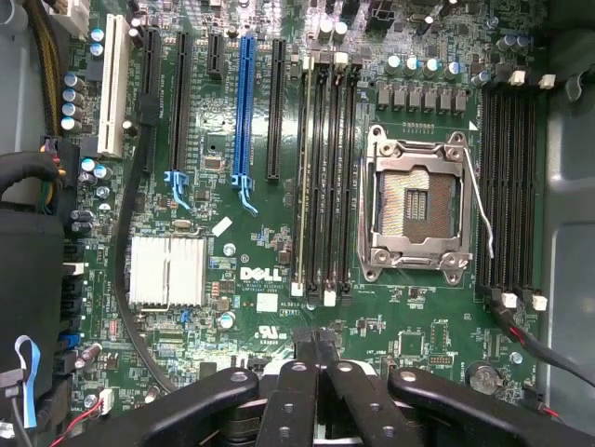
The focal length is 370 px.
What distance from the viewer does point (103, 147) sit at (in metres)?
0.22

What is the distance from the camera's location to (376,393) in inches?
3.66

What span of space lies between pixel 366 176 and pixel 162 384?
18.5 centimetres

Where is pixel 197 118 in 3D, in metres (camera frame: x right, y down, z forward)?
(-0.064, -0.071, 0.238)

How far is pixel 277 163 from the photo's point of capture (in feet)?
0.77

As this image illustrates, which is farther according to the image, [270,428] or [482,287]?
[482,287]

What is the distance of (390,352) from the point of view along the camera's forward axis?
0.795ft

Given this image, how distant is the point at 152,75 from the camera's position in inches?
9.10

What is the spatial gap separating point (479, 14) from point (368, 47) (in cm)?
8.3

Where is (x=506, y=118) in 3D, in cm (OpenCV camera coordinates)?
(14.2, -7.4, 24.6)

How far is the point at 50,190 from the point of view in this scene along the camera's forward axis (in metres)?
0.20

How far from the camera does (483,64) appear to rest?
0.817 ft

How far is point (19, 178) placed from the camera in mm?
170

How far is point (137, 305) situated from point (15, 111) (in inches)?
5.14

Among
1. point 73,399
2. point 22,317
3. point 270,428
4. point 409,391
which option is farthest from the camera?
point 73,399

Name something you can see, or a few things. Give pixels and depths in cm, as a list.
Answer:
- green motherboard [278, 250]: 23.9 cm
- finned silver heatsink [167, 271]: 22.7 cm
- square metal-framed processor socket [415, 205]: 24.3 cm

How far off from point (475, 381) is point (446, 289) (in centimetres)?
6.3
